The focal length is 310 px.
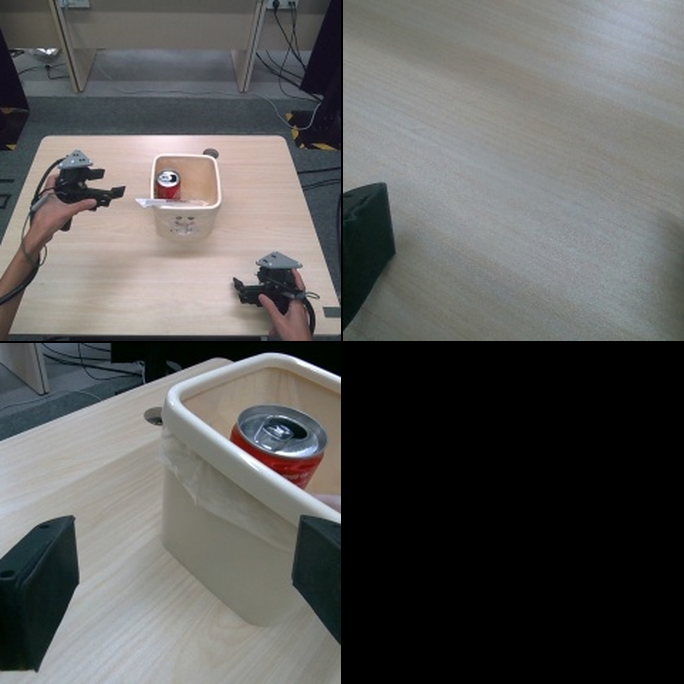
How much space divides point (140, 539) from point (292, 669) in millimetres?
173

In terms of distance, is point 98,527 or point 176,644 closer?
point 176,644

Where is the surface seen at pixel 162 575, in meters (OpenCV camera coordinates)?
(-0.007, 0.058, 0.287)

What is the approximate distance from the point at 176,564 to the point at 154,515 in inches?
2.48

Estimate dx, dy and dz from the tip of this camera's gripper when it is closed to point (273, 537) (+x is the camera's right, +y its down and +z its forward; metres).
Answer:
(0.054, 0.006, 0.070)

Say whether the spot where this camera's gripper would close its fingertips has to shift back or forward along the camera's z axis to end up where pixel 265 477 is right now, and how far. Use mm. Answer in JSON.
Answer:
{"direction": "forward", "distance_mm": 51}

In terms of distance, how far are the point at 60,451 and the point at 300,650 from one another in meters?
0.34

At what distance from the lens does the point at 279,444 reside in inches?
7.07

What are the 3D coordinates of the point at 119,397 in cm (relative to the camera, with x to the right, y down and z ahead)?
(-7.9, -18.1, 48.1)

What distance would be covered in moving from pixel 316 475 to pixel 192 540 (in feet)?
0.48

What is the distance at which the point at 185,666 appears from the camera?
0.783 ft

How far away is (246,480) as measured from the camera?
0.17 m

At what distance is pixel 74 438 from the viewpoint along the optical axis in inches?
15.87

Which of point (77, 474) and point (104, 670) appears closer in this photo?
point (104, 670)

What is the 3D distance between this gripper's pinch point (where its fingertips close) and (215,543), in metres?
0.12

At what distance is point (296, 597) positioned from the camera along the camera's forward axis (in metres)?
0.22

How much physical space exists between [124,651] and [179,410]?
0.18 metres

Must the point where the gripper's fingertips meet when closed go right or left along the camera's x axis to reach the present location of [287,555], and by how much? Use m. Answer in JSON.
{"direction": "right", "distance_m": 0.063}

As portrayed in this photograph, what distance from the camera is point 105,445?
1.311 feet

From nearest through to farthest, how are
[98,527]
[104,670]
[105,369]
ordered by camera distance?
1. [104,670]
2. [98,527]
3. [105,369]

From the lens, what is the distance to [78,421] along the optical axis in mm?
429

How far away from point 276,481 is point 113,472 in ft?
0.80

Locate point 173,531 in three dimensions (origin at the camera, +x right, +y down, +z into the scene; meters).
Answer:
(0.003, 0.016, 0.276)

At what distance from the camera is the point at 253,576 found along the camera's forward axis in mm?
223

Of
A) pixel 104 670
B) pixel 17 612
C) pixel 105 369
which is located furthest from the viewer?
pixel 105 369

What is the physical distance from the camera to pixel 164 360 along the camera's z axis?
1.58 metres
